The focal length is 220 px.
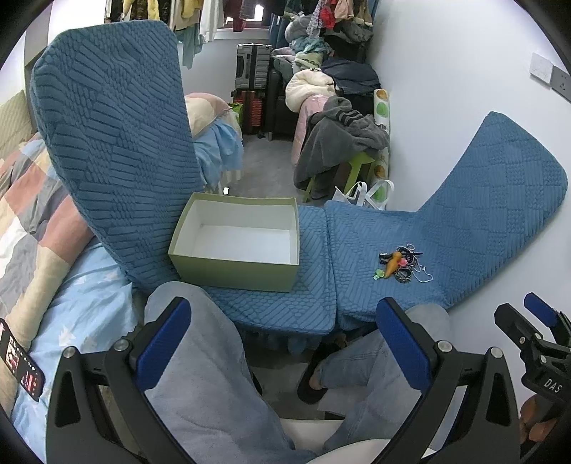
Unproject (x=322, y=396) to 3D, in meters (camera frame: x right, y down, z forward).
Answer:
(0.134, 0.551, 0.595)

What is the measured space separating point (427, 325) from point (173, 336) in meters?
0.40

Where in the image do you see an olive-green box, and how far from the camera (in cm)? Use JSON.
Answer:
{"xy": [237, 241], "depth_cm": 52.5}

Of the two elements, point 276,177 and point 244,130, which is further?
point 244,130

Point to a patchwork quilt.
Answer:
(32, 200)

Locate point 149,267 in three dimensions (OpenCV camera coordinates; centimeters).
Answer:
(-23.6, 5.7, 33.5)

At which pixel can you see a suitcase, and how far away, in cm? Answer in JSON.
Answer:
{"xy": [252, 66], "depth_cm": 130.3}

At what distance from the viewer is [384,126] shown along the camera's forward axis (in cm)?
102.0

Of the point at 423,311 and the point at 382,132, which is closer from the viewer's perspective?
the point at 423,311

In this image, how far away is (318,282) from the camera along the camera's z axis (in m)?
0.47

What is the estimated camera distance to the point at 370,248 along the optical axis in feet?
1.86

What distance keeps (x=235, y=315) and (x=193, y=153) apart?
394 millimetres

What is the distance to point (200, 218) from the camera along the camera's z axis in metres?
0.53

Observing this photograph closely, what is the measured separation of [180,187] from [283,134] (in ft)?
5.07

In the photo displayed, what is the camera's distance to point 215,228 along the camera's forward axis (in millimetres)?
543

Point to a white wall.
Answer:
(446, 71)

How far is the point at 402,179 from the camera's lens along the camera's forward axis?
94.7 centimetres

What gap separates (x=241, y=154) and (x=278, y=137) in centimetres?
104.1

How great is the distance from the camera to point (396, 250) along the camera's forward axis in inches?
22.66

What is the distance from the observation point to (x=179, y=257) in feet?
1.19
